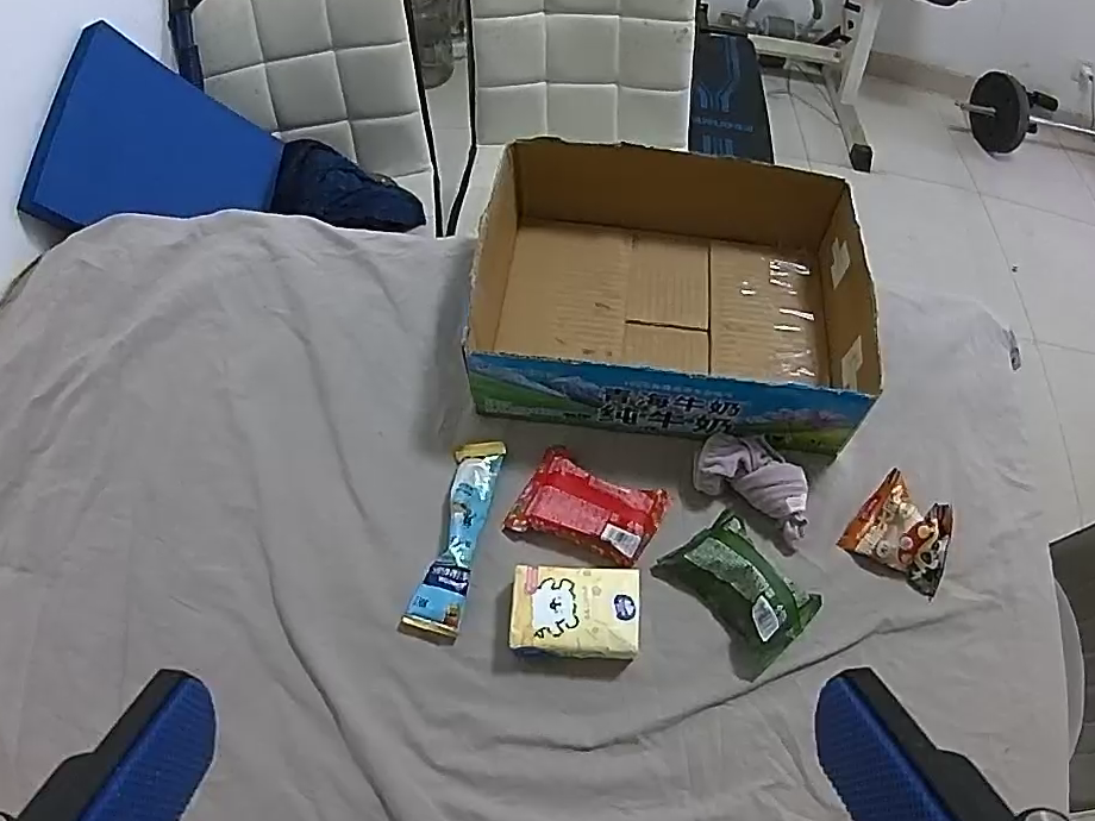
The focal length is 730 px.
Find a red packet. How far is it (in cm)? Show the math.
Location: (586, 505)
Edges: (525, 486), (650, 539)
Span in the image = sqrt((650 - 525)**2 + (539 - 486)**2) = 136 px
Real span ~ 8.9 cm
Depth = focal length * real span / span in the image = 730 * 8.9 / 136 = 47.8 cm
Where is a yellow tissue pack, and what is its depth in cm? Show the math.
Location: (576, 612)
Edges: (509, 611), (639, 615)
Span in the image = sqrt((639 - 509)**2 + (615 - 611)**2) = 130 px
Real span ~ 7.9 cm
Depth = focal length * real span / span in the image = 730 * 7.9 / 130 = 44.4 cm
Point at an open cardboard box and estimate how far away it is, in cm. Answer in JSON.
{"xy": [675, 282], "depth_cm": 57.9}
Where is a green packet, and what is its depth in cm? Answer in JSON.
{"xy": [737, 576], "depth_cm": 45.0}
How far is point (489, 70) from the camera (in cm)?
103.6
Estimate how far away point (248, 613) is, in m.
0.444
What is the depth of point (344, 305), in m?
0.573
